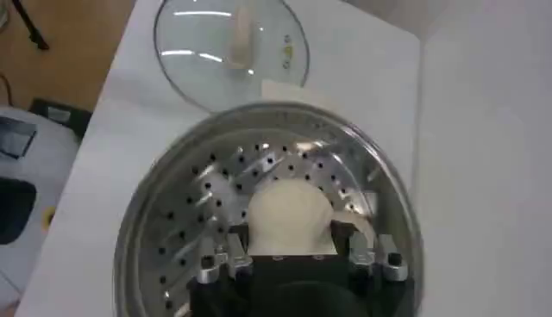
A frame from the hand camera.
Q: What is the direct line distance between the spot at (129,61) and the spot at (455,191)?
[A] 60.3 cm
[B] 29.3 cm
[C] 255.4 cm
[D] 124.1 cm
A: A
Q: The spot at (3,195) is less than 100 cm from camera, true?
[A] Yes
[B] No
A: A
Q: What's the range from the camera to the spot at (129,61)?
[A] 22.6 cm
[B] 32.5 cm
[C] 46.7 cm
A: C
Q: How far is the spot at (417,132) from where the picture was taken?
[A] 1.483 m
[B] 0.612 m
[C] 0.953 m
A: B
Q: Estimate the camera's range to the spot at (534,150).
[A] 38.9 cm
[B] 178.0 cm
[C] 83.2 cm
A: A
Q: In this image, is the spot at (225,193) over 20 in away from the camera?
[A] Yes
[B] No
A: B
